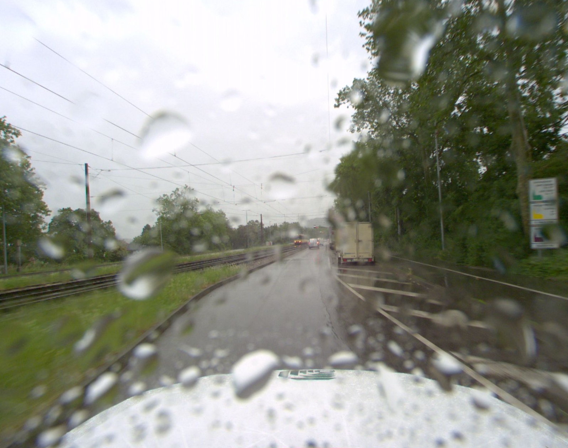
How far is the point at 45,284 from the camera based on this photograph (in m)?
13.5

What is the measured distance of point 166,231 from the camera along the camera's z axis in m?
66.1

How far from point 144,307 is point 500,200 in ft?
37.4

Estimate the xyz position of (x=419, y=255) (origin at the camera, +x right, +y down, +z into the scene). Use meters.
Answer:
(9.25, 2.14, 22.96)

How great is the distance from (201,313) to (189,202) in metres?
66.8

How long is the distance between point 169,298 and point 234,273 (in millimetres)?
6848

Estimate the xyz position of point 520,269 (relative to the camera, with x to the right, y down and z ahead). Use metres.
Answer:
(7.96, 1.50, 11.10)

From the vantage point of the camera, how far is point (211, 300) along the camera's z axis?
8744 millimetres

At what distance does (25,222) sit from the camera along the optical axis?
103 feet

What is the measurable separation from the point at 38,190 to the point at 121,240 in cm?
1445

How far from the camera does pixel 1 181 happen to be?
94.2 feet

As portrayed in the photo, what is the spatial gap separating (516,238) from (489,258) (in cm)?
195

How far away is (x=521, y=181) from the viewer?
11109 mm

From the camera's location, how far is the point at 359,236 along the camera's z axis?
66.5 ft

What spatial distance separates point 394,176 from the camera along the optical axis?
30660 mm

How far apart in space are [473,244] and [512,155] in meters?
3.92

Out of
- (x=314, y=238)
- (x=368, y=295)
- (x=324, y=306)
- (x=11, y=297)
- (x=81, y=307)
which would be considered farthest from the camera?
(x=314, y=238)

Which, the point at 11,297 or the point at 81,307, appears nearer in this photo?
the point at 81,307

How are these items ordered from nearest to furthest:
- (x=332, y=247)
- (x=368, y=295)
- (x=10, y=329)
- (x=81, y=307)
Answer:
1. (x=10, y=329)
2. (x=81, y=307)
3. (x=368, y=295)
4. (x=332, y=247)

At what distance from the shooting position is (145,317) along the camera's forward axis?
6.04m

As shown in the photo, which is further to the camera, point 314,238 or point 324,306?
point 314,238

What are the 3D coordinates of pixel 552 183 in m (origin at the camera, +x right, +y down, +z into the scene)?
(8.65, -1.28, 10.69)

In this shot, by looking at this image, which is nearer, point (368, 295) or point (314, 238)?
point (368, 295)
